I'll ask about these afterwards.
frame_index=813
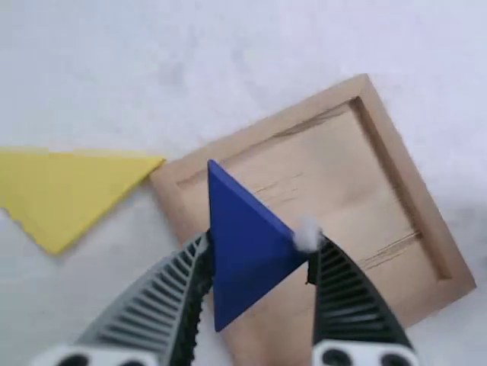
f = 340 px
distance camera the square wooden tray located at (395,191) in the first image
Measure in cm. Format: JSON {"answer_cm": 18}
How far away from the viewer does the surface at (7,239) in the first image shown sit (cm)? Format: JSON {"answer_cm": 17}
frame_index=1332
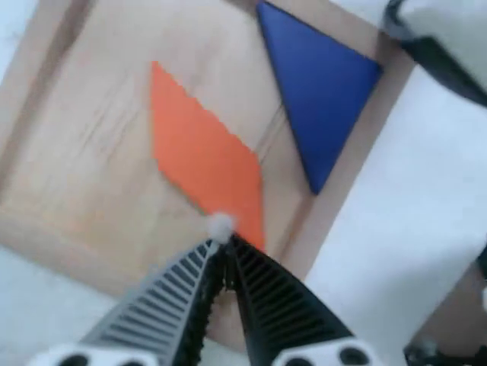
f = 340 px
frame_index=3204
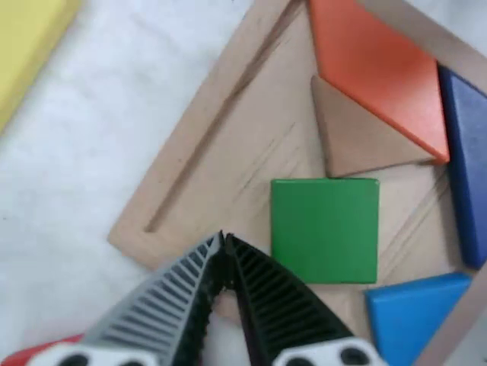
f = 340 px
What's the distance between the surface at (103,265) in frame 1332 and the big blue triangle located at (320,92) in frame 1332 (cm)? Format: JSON {"answer_cm": 10}
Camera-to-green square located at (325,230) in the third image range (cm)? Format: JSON {"answer_cm": 11}
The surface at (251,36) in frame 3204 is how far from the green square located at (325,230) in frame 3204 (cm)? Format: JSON {"answer_cm": 7}
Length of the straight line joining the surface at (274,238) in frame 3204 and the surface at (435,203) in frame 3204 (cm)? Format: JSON {"answer_cm": 6}
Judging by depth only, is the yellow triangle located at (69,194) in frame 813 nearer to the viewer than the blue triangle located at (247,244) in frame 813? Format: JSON {"answer": false}
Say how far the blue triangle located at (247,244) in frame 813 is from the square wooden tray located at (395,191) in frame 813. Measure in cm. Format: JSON {"answer_cm": 10}
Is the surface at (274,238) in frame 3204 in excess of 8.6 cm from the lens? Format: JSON {"answer": true}
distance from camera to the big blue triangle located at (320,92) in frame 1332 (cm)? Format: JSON {"answer_cm": 12}
